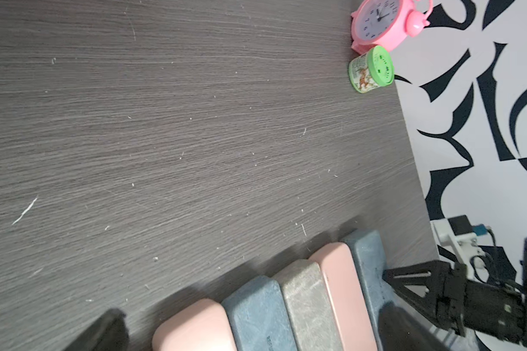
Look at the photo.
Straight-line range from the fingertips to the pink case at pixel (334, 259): 31.5 cm.
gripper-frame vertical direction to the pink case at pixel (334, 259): Down.
